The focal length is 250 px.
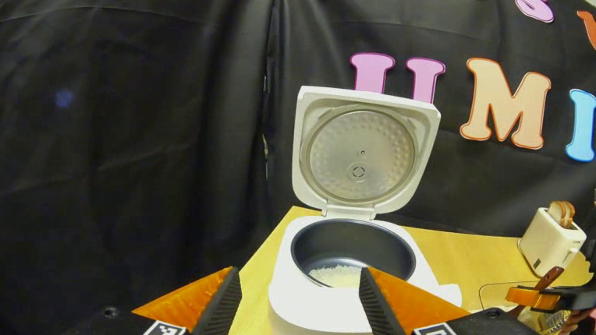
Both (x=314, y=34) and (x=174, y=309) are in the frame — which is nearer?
(x=174, y=309)

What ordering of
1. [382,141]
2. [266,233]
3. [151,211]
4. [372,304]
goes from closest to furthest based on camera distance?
[372,304] → [382,141] → [151,211] → [266,233]

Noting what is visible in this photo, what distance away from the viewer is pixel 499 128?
1.835ft

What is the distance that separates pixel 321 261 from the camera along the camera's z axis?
41.9 centimetres

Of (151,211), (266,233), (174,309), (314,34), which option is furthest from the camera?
(266,233)

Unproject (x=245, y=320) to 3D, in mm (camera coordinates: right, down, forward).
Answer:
(-84, 274, 317)

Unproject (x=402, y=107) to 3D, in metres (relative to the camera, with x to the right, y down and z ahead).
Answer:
(0.152, -0.099, 0.329)

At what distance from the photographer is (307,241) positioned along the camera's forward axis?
0.384 m

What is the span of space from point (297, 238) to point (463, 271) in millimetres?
442

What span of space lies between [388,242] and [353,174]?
0.148 meters

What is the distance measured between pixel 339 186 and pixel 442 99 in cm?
49.5

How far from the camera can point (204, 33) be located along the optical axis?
524 mm

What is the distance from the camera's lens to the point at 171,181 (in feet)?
1.828

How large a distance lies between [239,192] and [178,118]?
337 mm

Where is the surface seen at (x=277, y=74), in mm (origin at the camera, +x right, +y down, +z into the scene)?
(-68, -340, 748)

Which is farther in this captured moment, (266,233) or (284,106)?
(266,233)

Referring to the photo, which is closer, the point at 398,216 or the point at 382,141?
the point at 382,141

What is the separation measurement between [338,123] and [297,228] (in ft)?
0.643

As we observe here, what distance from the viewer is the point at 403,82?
0.676m

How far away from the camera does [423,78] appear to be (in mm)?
636

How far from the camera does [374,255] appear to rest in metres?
0.411

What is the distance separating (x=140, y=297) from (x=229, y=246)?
1.254 feet

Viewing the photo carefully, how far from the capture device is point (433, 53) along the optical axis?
59.9 cm
